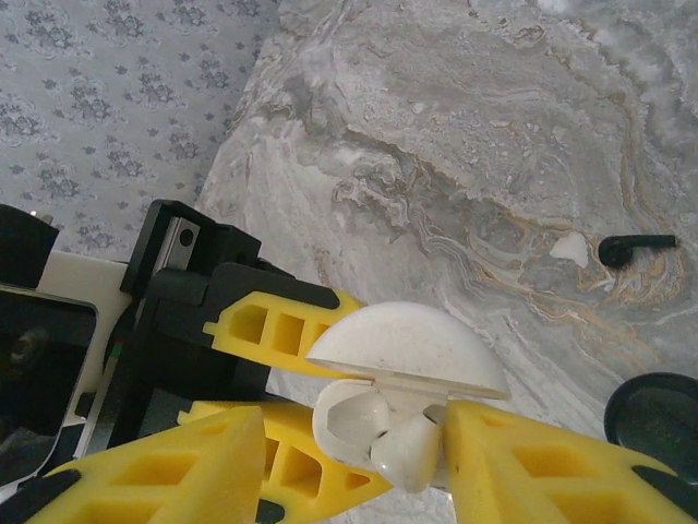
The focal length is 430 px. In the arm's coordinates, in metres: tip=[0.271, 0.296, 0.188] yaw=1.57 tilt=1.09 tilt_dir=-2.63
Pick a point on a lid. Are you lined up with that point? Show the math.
Lid: pixel (406, 343)
Spot straight below the gripper: (355, 423)
Error right in the picture ≈ 0.015 m
Error up in the picture ≈ 0.015 m
Picture right, in the arm's axes = (cos(yaw), sin(yaw)) = (cos(1.57), sin(1.57)) = (0.001, 1.000)
Picture up, in the arm's axes = (-sin(yaw), cos(yaw)) = (-1.000, 0.001)
Move = error right · picture right + error up · picture up = 0.015 · (0.001, 1.000) + 0.015 · (-1.000, 0.001) = (-0.015, 0.015) m
Target = tip + move = (0.271, 0.296) + (-0.015, 0.015) = (0.256, 0.311) m
Length of the move = √((-0.015)² + 0.015²) = 0.021 m
Lined up (within 0.02 m)? 0.021 ≥ 0.02, so no
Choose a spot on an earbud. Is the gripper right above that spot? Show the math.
Earbud: pixel (614, 248)
Spot straight below the gripper: (355, 423)
Error right in the picture ≈ 0.033 m
Error up in the picture ≈ 0.087 m
Picture right, in the arm's axes = (cos(yaw), sin(yaw)) = (cos(1.57), sin(1.57)) = (0.001, 1.000)
Picture up, in the arm's axes = (-sin(yaw), cos(yaw)) = (-1.000, 0.001)
Move = error right · picture right + error up · picture up = 0.033 · (0.001, 1.000) + 0.087 · (-1.000, 0.001) = (-0.087, 0.033) m
Target = tip + move = (0.271, 0.296) + (-0.087, 0.033) = (0.184, 0.329) m
Length of the move = √((-0.087)² + 0.033²) = 0.093 m
Lined up (within 0.02 m)? 0.093 ≥ 0.02, so no
